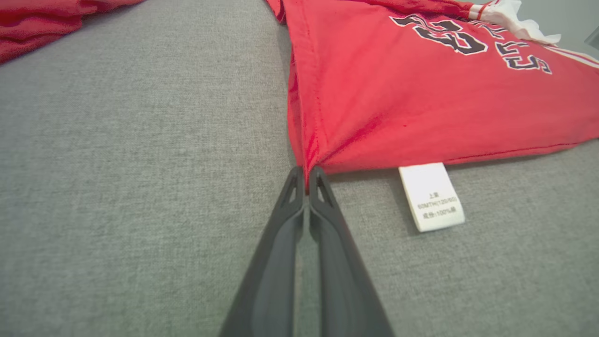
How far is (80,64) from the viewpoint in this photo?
148 mm

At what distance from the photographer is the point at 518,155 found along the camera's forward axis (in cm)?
14.4

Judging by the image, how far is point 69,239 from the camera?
0.09 m

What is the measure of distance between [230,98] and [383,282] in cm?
13.1

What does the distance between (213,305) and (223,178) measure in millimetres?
55

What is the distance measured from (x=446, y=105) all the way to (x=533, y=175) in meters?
0.07

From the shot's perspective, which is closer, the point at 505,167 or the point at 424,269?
the point at 424,269

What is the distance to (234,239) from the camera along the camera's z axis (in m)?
0.10

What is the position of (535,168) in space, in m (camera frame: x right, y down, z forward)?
(0.158, 0.005, 0.146)

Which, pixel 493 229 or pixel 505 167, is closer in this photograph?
pixel 493 229

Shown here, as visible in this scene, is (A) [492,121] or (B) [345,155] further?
(A) [492,121]

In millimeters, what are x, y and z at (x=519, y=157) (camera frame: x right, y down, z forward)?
(152, -3, 152)

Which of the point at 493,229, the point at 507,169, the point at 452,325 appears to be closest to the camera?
the point at 452,325

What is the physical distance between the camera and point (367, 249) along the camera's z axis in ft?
0.34

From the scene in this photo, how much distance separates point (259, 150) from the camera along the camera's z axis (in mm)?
126

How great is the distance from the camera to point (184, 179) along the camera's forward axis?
111 millimetres

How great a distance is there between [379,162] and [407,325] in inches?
2.86

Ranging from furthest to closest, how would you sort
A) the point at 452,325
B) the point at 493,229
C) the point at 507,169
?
1. the point at 507,169
2. the point at 493,229
3. the point at 452,325

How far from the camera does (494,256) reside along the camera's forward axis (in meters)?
0.11

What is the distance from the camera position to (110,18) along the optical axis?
191 millimetres

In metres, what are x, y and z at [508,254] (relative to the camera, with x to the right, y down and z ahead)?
(0.105, 0.047, 0.110)

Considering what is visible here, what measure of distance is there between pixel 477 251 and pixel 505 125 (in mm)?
91
